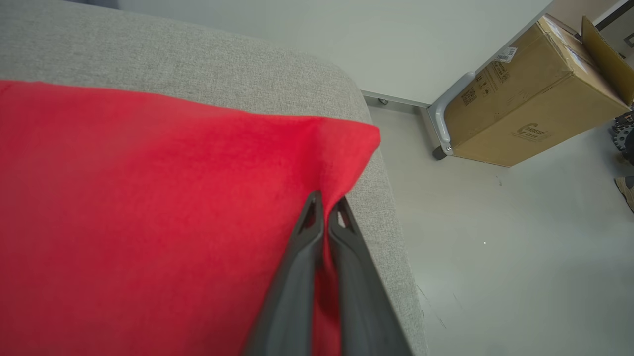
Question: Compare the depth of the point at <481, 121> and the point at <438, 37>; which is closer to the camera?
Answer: the point at <438, 37>

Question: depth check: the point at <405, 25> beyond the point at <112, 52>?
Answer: yes

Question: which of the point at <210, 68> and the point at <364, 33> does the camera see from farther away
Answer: the point at <364, 33>

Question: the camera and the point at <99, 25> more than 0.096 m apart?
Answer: yes

